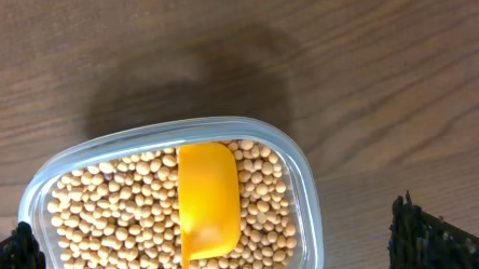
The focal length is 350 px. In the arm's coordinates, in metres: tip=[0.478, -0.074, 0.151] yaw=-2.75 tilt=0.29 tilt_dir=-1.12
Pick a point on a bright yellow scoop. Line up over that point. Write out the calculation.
Bright yellow scoop: pixel (207, 187)
Spot straight below the gripper: (206, 161)
Offset right in the picture ≈ 0.001 m
Offset up in the picture ≈ -0.013 m
Picture right, in the arm's axes = (cos(yaw), sin(yaw)) = (cos(-2.75), sin(-2.75)) = (-0.924, -0.382)
Picture up, in the arm's axes = (-sin(yaw), cos(yaw)) = (0.382, -0.924)
Move = offset right × picture right + offset up × picture up = 0.001 × (-0.924, -0.382) + (-0.013) × (0.382, -0.924) = (-0.006, 0.012) m
New position = tip + move = (0.478, -0.074) + (-0.006, 0.012) = (0.472, -0.062) m
Length of the move = √((-0.006)² + 0.012²) = 0.013 m
Lined up before the move (within 0.02 m)? 0.013 < 0.02, so yes
